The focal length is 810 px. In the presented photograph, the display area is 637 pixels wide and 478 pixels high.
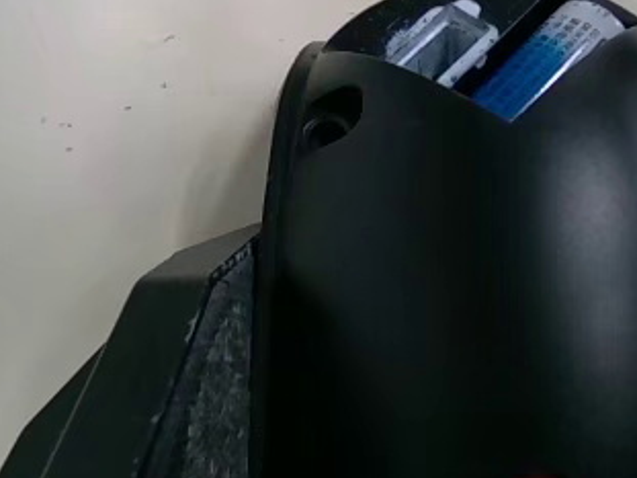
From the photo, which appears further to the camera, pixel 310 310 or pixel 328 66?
pixel 328 66

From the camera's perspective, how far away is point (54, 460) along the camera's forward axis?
6.1 centimetres

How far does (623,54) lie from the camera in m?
0.097

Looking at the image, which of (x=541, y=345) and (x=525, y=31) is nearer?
(x=541, y=345)

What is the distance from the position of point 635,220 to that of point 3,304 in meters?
0.086

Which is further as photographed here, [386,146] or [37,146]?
[37,146]

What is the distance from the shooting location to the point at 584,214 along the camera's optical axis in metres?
0.083

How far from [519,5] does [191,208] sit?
2.18 inches

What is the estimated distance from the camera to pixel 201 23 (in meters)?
0.140

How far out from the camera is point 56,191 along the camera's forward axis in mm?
127

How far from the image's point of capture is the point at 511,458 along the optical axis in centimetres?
7.3

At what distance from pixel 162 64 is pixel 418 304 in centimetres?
7.5

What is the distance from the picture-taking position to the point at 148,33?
0.140 metres

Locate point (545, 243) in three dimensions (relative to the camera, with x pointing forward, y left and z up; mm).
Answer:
(82, -24, -1)

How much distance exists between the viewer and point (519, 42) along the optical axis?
3.99 inches

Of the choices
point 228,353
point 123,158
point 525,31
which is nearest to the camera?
point 228,353

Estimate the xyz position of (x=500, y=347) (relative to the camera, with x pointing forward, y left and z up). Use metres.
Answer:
(0.078, -0.018, -0.011)

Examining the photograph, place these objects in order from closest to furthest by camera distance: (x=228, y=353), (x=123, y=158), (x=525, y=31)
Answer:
(x=228, y=353), (x=525, y=31), (x=123, y=158)

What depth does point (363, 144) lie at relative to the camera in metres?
0.095

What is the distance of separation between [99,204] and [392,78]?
0.165ft

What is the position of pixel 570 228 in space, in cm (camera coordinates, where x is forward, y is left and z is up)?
(8.2, -2.6, 0.1)

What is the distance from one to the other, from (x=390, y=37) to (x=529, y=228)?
3.8 centimetres
